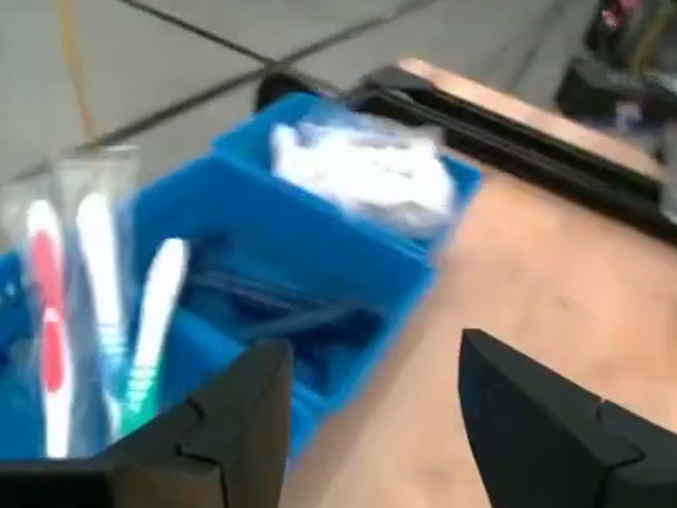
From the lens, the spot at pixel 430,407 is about 29.4cm away.
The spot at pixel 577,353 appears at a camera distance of 34.8cm.
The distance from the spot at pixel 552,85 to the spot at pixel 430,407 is 320.8cm.
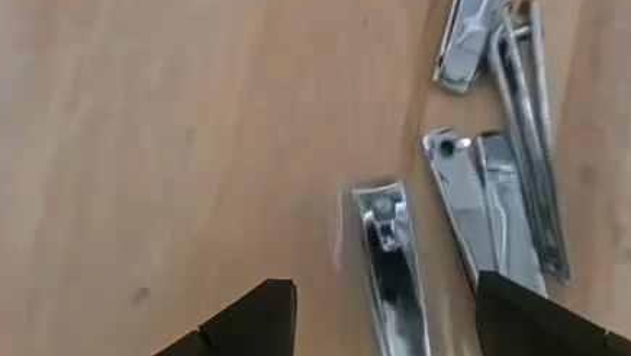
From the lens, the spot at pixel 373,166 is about 13.8cm away.
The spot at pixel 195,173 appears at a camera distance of 13.5cm.
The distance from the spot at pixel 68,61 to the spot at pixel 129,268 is 6.0cm.
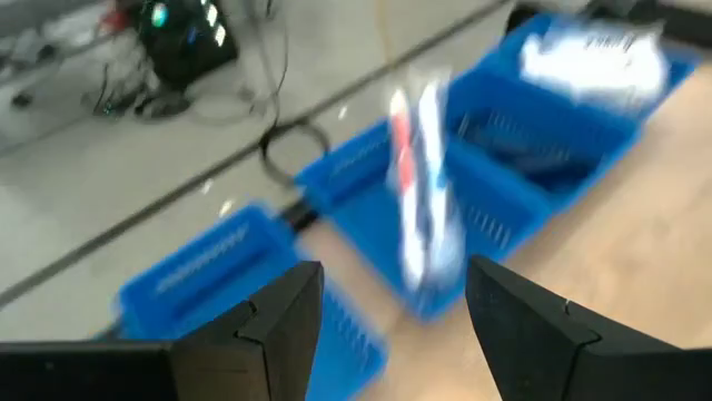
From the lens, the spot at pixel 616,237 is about 28.3cm away.
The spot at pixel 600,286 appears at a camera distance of 26.1cm.
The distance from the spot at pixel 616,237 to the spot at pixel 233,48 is 237.7cm.
